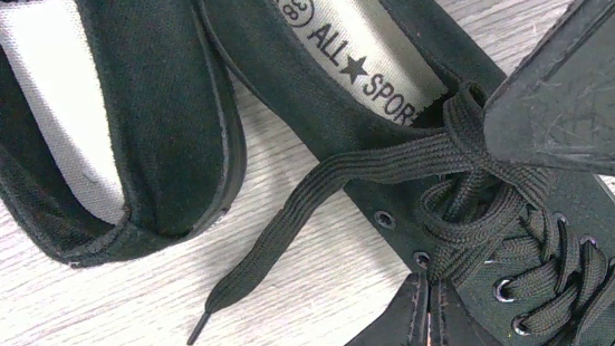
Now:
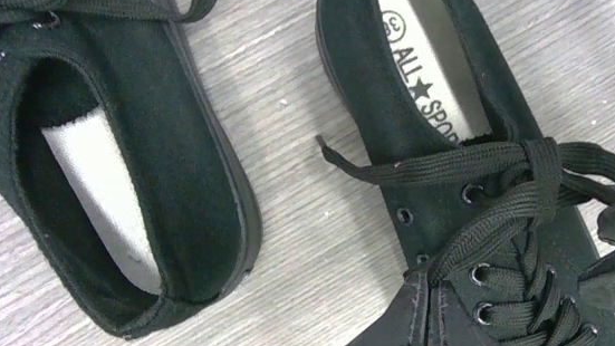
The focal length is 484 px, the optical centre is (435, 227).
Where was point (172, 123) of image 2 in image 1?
[154, 18]
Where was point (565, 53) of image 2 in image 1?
hidden
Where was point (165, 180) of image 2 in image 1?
[140, 83]
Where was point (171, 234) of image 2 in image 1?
[141, 149]
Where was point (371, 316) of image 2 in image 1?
[356, 278]
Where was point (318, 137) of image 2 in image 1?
hidden
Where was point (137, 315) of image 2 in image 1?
[89, 239]
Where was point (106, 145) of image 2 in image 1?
[67, 37]
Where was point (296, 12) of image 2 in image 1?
out of view
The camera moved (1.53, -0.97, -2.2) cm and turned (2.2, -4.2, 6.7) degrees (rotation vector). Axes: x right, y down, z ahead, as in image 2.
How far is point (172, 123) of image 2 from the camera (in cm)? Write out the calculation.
Same point in image 1: (154, 18)
Lens distortion: small
Without the rotation = (154, 18) rotated by (-2.2, 4.2, -6.7) degrees = (183, 78)
Shift in y = 78 - 123 = -45 px
Pixels from centre = 78 - 227 = -149 px
Depth = (focal length × move down - pixels from centre × move ahead) / shift = (484 × (-0.97) - (-149) × (-2.2)) / (-45) = (-469.48 - 327.8) / (-45) = -797.28 / (-45) = 17.7 cm
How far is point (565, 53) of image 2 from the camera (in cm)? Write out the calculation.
Same point in image 1: hidden, so can't triangulate
Depth by eye ≈ 23.4 cm
